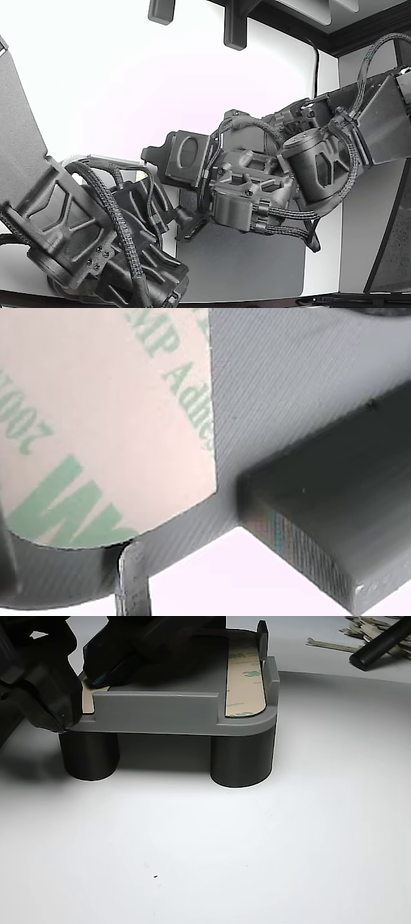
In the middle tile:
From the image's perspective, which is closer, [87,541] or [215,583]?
[87,541]

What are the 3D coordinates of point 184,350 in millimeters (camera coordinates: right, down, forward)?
(-2, -11, 96)

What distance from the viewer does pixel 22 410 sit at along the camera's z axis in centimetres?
8.6

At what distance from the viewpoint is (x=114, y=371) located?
91 mm

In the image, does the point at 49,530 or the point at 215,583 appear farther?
the point at 215,583

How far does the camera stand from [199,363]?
9.8 centimetres

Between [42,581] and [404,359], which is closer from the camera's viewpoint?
[42,581]

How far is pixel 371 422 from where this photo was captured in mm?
122

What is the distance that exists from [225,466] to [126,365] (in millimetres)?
25

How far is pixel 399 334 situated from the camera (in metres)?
0.122

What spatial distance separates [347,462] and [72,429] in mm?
40

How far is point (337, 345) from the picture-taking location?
11.4 centimetres

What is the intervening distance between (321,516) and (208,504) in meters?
0.014

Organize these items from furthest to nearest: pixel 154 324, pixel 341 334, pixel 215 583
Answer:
pixel 215 583 → pixel 341 334 → pixel 154 324

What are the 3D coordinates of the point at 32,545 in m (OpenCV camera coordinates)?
(-0.018, 0.009, 0.096)

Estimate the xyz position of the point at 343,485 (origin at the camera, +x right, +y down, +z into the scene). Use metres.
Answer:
(0.017, 0.003, 0.113)

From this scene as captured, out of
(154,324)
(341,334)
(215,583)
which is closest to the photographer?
(154,324)

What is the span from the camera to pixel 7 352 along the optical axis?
0.268ft

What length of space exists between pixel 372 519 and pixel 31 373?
0.151 feet

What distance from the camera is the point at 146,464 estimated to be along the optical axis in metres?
0.101

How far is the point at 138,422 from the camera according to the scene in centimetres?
9.7

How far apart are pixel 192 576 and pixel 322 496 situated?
0.098m
